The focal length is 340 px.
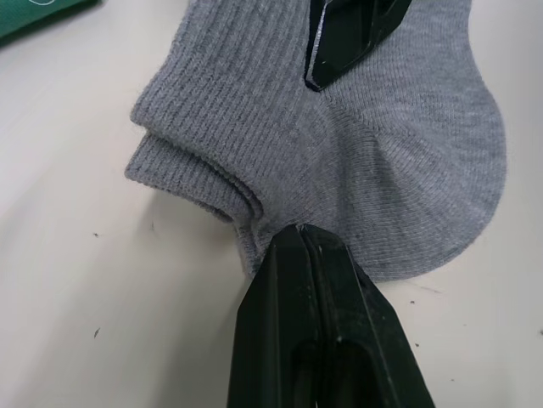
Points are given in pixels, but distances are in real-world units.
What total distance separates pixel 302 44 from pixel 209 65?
0.029m

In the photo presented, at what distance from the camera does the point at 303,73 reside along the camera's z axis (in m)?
0.090

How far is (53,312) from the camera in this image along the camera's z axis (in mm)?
99

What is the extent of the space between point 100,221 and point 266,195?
0.065m

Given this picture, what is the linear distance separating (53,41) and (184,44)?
13.0 centimetres

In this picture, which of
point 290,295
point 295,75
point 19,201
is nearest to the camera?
point 290,295

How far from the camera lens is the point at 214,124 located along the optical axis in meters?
0.070

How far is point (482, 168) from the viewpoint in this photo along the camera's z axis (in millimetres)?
103

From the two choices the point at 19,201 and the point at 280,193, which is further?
the point at 19,201

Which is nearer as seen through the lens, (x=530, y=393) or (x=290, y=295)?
(x=290, y=295)

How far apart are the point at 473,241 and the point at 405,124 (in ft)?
0.132

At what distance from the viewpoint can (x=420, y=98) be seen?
10.9cm

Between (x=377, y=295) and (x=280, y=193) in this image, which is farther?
(x=280, y=193)

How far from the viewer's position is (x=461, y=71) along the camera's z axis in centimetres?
12.1

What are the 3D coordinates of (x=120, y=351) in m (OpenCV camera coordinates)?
(-0.043, 0.042, 0.094)

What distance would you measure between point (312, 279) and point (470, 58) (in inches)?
4.51

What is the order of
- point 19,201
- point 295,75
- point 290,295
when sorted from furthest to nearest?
point 19,201 > point 295,75 > point 290,295

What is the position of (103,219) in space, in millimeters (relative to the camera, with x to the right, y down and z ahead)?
(-57, 5, 113)

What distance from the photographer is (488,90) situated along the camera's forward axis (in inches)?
4.91

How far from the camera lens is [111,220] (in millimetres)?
112

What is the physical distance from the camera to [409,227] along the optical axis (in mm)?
92

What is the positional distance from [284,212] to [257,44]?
0.042m

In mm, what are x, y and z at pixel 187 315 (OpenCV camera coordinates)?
(-24, 33, 97)
